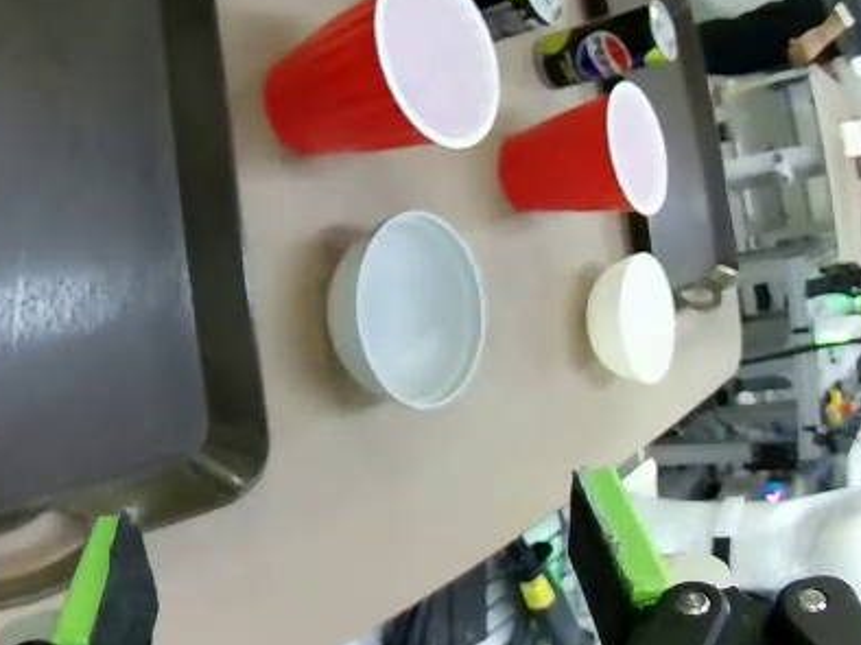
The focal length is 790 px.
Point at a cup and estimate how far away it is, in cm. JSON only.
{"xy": [409, 36], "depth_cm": 42.8}
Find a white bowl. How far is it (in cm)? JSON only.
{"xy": [403, 291], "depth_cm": 48.7}
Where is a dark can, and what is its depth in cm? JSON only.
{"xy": [632, 40], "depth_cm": 61.5}
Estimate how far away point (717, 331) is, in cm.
93.1
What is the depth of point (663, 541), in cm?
84.3
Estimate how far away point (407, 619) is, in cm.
65.8
